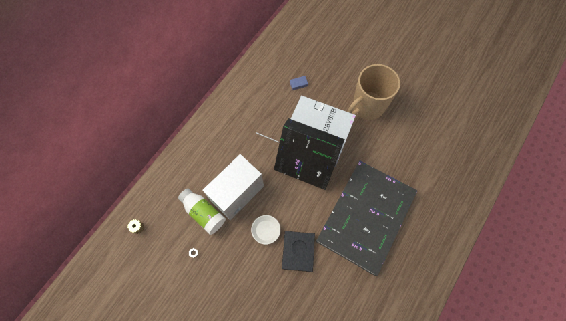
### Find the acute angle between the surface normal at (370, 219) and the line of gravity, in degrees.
Approx. 0 degrees.

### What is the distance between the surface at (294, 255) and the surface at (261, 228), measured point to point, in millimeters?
Approx. 87 mm.

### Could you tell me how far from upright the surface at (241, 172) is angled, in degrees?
Approx. 90 degrees.

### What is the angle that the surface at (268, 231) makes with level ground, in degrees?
Approx. 0 degrees.

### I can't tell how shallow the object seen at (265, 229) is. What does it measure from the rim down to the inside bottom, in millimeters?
Approx. 9 mm.

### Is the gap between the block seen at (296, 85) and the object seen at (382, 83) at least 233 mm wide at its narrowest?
No.

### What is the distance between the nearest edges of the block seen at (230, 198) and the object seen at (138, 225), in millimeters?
Approx. 145 mm.

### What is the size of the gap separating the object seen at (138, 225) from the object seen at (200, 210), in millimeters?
Approx. 88 mm.

